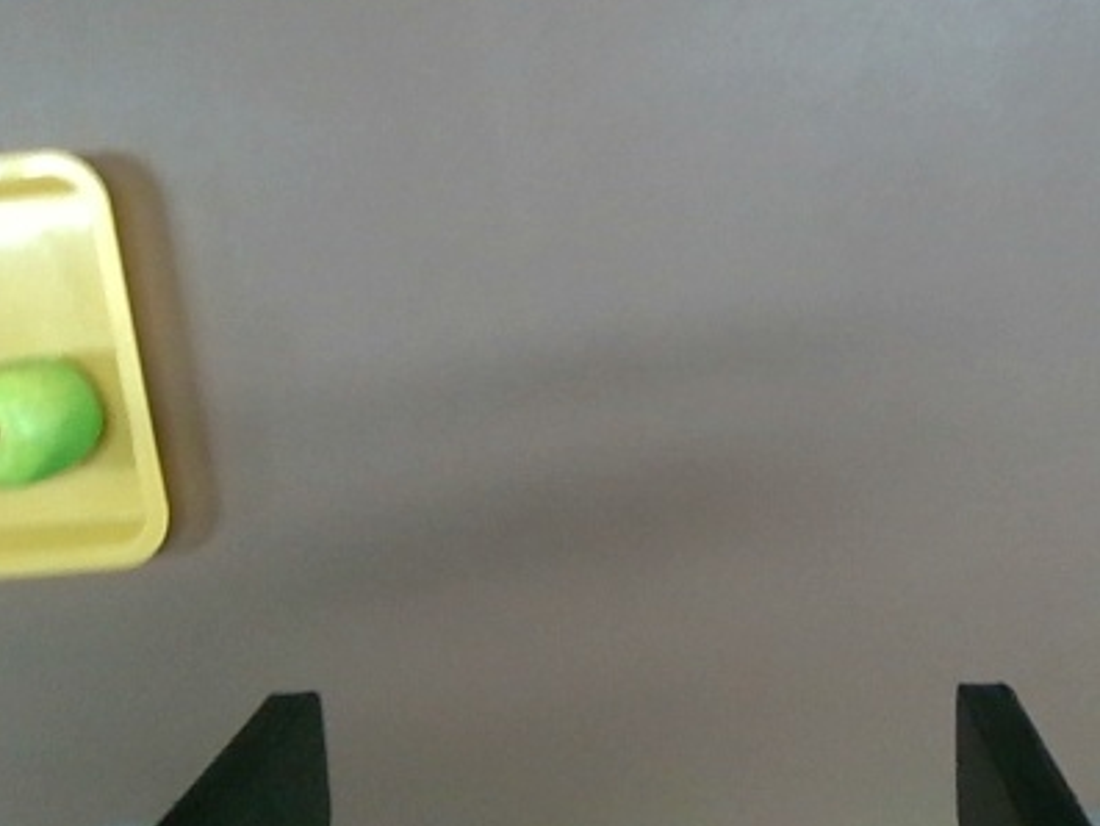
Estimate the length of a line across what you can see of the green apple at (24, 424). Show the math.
Physical size ≈ 7.2 cm
Opposite edges: (5, 365), (43, 478)
Size in pixels = √((43 - 5)² + (478 - 365)²) = 119 px
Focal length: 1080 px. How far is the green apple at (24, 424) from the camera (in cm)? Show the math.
Distance from the camera = focal length · physical size / size in pixels = 1080 · 7.2 / 119 = 65.3 cm
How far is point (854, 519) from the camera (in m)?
0.671
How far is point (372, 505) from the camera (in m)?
0.693
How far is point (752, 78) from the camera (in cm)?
63.1
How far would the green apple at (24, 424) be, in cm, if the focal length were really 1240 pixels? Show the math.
Distance from the camera = focal length · physical size / size in pixels = 1240 · 7.2 / 119 = 75.0 cm
